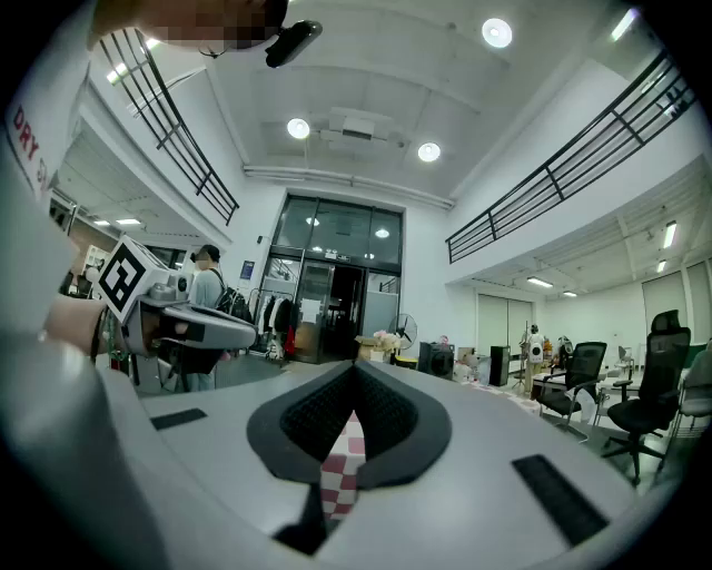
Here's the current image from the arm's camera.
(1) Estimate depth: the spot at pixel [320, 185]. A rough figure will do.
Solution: Roughly 440 cm
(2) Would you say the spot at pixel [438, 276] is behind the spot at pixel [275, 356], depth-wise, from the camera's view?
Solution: Yep
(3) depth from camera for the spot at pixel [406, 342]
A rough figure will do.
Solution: Roughly 358 cm
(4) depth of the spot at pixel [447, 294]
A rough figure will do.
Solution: Roughly 420 cm
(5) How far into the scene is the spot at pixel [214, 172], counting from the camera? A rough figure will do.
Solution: Roughly 263 cm
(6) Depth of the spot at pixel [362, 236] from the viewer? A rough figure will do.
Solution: Roughly 463 cm
